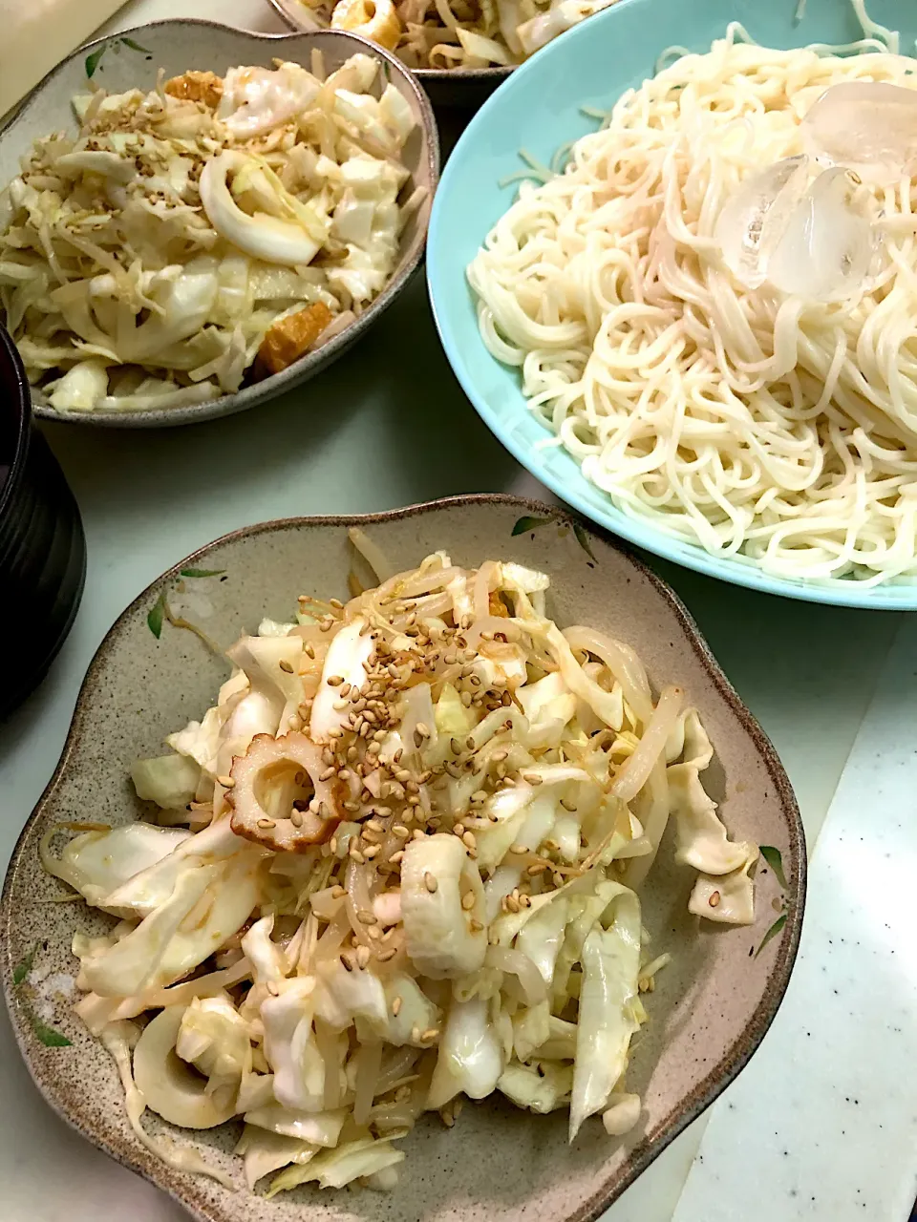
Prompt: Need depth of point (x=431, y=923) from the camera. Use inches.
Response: 10.4 inches

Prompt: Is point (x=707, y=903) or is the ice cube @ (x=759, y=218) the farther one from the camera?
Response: the ice cube @ (x=759, y=218)

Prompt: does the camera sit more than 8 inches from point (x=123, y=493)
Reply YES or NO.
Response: YES

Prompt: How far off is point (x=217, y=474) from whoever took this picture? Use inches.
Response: 15.8 inches

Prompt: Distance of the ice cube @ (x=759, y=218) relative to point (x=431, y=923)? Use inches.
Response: 8.4 inches

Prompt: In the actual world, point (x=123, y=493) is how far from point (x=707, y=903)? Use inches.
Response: 8.4 inches

